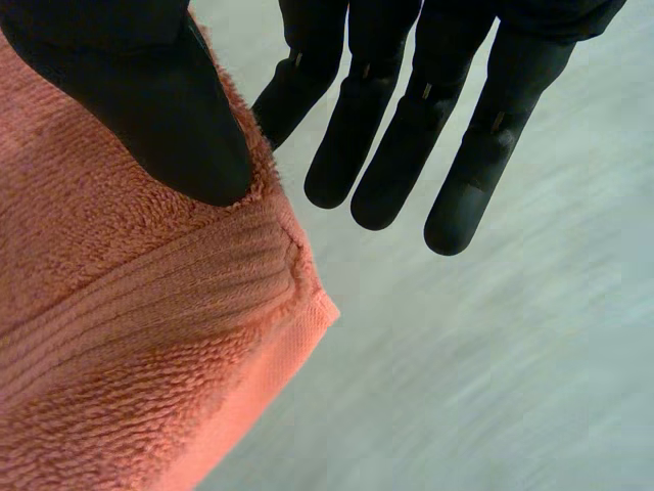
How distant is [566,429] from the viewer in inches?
22.82

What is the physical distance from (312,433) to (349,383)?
0.087 m

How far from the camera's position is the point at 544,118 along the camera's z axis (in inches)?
21.98

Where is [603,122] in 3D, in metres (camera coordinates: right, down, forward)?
(0.394, -0.169, 0.561)

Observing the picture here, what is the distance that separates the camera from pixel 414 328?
562 mm

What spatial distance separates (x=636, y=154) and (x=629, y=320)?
0.778ft

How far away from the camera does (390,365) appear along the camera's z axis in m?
0.561

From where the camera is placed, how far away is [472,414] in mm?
571

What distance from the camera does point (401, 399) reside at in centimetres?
56.4

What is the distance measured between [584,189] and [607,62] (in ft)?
0.585

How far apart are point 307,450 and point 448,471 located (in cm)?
20.6

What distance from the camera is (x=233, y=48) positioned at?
564 mm

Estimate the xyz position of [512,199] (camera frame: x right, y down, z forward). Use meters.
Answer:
(0.265, -0.059, 0.563)

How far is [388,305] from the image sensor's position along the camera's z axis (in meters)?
0.557

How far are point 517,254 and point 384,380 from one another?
0.257m

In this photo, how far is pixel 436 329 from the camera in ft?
1.852

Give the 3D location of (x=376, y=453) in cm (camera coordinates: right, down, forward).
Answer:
(7.5, 29.8, 56.4)

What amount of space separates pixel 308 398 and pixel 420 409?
160 mm
